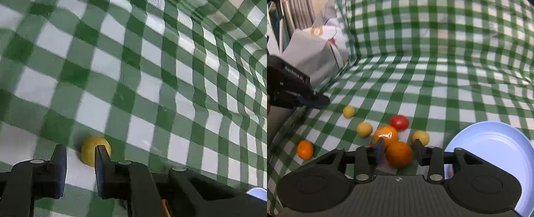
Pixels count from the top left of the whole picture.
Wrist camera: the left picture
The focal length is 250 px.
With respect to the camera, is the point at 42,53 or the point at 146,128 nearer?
the point at 42,53

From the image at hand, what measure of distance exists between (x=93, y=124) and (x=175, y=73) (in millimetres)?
159

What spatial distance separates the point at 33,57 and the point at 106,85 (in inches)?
3.24

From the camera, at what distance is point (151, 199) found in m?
0.077

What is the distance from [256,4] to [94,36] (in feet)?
1.095

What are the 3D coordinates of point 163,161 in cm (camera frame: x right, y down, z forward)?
(3.6, 6.2, 28.6)

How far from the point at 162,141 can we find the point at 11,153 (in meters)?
0.171

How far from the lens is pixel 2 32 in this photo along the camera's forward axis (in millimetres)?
207

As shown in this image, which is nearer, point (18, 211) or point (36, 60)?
point (18, 211)

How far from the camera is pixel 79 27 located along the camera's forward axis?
0.883 feet

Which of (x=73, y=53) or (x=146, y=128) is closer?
(x=73, y=53)

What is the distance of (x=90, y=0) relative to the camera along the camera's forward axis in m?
0.296

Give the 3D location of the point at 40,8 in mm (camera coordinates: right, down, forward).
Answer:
(-99, -110, 244)

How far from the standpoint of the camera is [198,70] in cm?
38.7

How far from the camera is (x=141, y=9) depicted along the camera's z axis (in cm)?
35.5

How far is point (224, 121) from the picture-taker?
37.8cm

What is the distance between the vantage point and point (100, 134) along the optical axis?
0.799ft

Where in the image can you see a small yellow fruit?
[90, 153]
